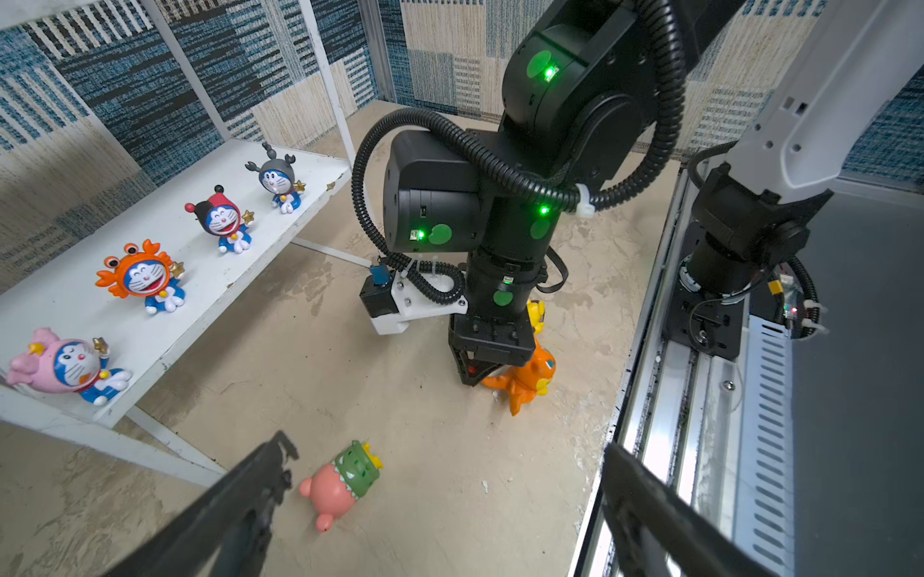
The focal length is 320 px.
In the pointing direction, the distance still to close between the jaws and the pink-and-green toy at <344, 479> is 11.7 centimetres.
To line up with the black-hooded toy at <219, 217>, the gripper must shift left.
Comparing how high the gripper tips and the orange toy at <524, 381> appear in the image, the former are lower.
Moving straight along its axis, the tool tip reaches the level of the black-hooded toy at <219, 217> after 19.0 centimetres.
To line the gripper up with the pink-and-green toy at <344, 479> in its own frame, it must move 18.3 centimetres down.
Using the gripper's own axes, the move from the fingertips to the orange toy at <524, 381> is 8.3 centimetres to the right, 13.9 centimetres down and 17.9 centimetres forward.
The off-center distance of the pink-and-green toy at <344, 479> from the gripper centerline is 8.3 centimetres to the left.
